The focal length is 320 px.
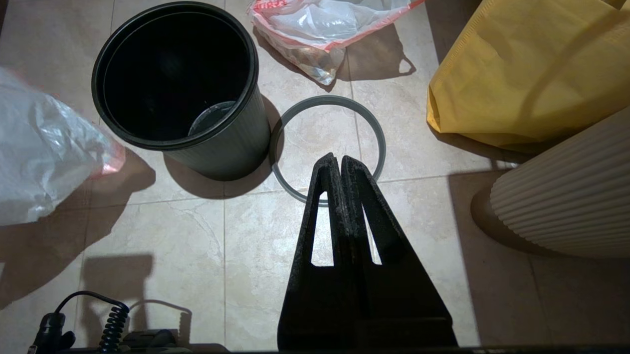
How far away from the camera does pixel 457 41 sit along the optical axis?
1.902 feet

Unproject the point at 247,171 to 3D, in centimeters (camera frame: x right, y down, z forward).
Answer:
(-14.8, -1.2, 69.3)

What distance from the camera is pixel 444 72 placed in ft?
2.081

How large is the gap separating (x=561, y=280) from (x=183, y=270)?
0.758 meters

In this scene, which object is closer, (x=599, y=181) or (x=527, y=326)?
(x=599, y=181)

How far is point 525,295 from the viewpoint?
2.015ft

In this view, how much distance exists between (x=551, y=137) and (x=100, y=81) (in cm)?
78.1

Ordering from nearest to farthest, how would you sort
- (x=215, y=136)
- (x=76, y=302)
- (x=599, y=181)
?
(x=599, y=181)
(x=215, y=136)
(x=76, y=302)

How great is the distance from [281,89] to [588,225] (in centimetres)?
62.6

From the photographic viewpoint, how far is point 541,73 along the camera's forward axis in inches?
18.20

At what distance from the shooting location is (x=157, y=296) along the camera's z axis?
648 millimetres

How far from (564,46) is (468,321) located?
489 millimetres

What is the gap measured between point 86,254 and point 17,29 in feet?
2.129

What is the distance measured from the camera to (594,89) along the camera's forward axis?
16.58 inches

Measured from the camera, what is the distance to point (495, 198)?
56.1 cm

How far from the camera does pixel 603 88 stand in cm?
41.4

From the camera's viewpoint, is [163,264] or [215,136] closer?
[215,136]

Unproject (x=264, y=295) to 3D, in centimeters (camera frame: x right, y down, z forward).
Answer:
(-10.3, 23.8, 63.8)

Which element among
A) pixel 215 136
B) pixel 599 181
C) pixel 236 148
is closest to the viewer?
pixel 599 181

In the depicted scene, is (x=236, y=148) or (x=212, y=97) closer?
(x=236, y=148)

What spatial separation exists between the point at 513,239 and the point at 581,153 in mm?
253

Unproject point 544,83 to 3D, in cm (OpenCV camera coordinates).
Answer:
(34.0, -14.0, 47.0)

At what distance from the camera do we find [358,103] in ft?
2.433
